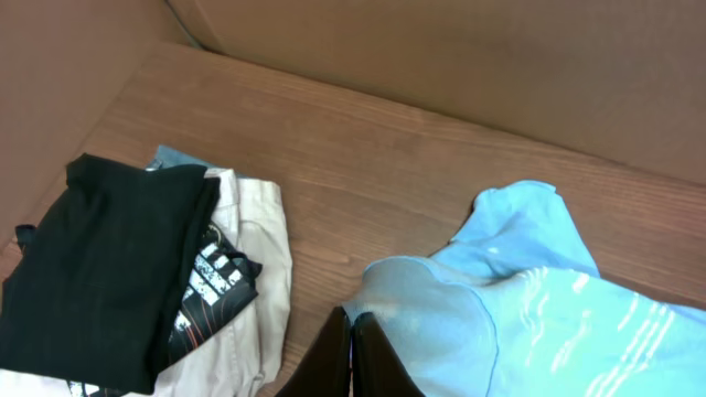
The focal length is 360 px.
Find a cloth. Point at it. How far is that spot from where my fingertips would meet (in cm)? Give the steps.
Where the fingertips would meet: at (350, 326), depth ≈ 9.5 cm
Cloth: at (96, 281), depth ≈ 33.0 cm
Ahead = object depth − fingertip depth = 33.0 − 9.5 = 23.5 cm
Right of the fingertips ≈ -23.9 cm
Down from the fingertips ≈ 4.3 cm
Straight-line distance = √(ahead² + right² + down²) = √(23.5² + (-23.9)² + 4.3²) = 33.8 cm
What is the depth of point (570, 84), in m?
0.412
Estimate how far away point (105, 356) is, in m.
0.303
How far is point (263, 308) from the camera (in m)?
0.421
